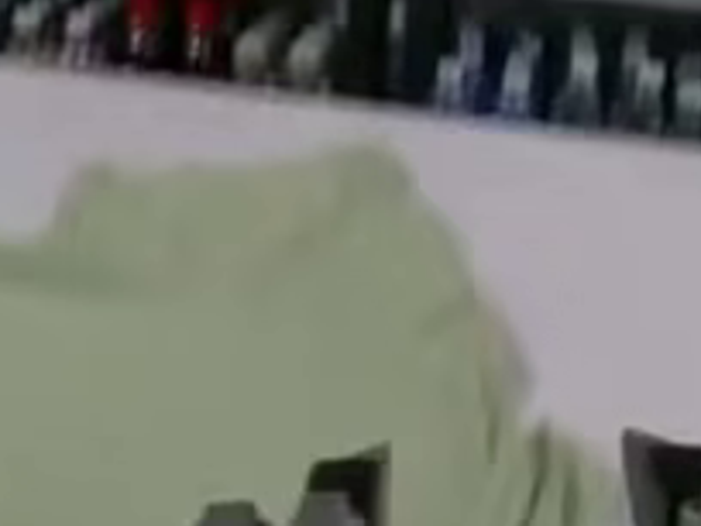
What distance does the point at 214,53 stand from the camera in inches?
56.73

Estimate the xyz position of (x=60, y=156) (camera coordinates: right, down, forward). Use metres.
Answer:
(-0.151, -0.057, 0.618)

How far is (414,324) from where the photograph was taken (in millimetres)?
474

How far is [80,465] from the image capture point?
39.9cm

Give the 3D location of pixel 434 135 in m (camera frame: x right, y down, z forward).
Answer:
(0.050, -0.074, 0.653)

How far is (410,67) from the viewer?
1.371 metres

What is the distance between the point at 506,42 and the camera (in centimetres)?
150.3

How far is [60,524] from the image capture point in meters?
0.376

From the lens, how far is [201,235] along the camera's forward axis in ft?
1.748

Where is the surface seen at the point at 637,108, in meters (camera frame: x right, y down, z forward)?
(0.350, -0.188, 1.345)

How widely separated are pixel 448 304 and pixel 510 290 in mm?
39

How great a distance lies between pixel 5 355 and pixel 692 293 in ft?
0.973

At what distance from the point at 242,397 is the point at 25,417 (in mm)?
76

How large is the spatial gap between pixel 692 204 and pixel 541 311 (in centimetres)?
14.5

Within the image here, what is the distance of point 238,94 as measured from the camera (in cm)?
69.7

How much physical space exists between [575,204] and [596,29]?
100.3 centimetres

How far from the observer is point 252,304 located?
19.24 inches

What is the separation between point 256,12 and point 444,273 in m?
1.106
